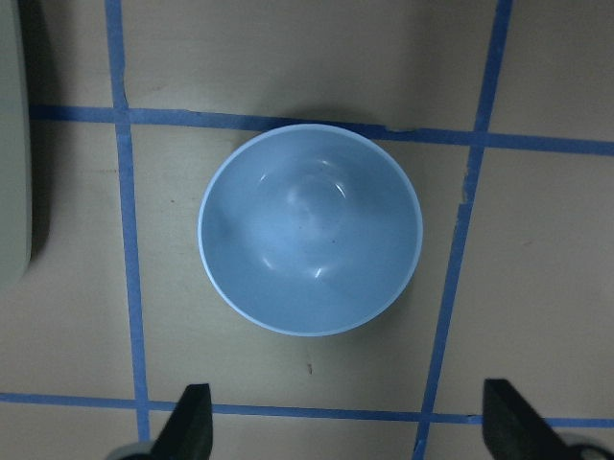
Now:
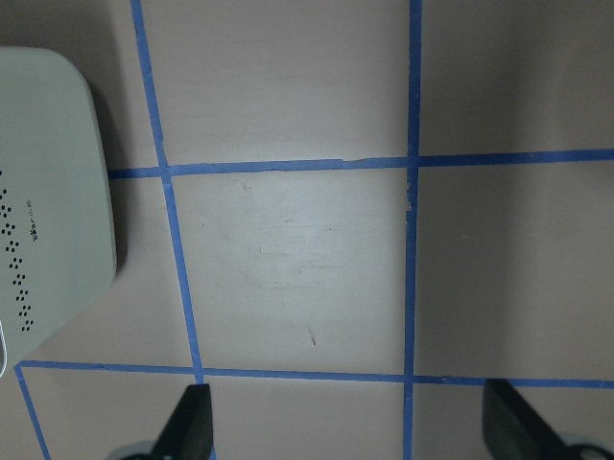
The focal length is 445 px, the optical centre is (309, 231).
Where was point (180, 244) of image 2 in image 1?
[135, 227]
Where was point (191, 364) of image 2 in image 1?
[132, 396]
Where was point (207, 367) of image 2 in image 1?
[156, 400]
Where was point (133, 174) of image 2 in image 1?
[71, 116]
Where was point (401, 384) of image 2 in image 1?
[415, 424]
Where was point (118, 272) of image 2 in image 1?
[33, 260]
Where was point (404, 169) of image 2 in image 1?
[466, 148]
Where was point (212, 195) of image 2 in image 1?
[192, 158]
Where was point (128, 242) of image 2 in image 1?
[52, 218]
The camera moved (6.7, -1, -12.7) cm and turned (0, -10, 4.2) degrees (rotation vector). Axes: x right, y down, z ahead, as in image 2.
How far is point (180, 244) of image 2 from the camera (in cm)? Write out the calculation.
In image 1: (135, 227)
Lens distortion: small
Without the rotation = (135, 227) rotated by (0, 10, -4.2) degrees = (220, 237)
Parallax in x = 220 - 180 = 40 px
Pixels from centre = 220 - 309 = -89 px
Depth = (focal length × move right - pixels from centre × move ahead) / parallax = (445 × 6.7 - (-89) × (-12.7)) / 40 = (2981.5 - 1130.3) / 40 = 1851.2 / 40 = 46.3 cm
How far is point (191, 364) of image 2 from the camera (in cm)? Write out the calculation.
In image 1: (132, 396)
Lens distortion: small
Without the rotation = (132, 396) rotated by (0, 10, -4.2) degrees = (229, 397)
Parallax in x = 229 - 191 = 38 px
Pixels from centre = 229 - 309 = -80 px
Depth = (focal length × move right - pixels from centre × move ahead) / parallax = (445 × 6.7 - (-80) × (-12.7)) / 38 = (2981.5 - 1016) / 38 = 1965.5 / 38 = 51.7 cm
